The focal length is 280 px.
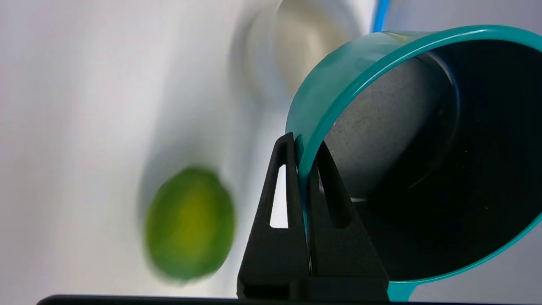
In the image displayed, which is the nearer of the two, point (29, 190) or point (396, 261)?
point (396, 261)

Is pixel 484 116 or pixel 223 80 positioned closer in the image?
pixel 484 116

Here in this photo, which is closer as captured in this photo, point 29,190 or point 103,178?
point 29,190

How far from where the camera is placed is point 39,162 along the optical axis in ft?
0.621

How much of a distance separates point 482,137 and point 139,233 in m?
0.249

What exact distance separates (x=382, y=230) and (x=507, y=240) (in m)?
0.047

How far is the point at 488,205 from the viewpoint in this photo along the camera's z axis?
11.7cm

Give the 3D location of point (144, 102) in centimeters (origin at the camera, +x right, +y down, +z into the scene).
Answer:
(-10.8, -4.5, 23.0)

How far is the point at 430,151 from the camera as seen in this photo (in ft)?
0.454

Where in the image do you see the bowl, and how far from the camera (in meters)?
[305, 38], 0.333 meters

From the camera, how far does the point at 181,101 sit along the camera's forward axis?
0.251m

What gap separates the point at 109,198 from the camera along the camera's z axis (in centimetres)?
21.9

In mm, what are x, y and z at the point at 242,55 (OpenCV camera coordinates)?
(-32, -106, 289)

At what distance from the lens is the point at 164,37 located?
0.776 ft

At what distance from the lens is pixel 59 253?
200 millimetres

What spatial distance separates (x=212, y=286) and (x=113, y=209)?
13.0 centimetres

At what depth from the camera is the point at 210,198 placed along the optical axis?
0.211 m

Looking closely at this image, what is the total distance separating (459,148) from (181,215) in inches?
6.87
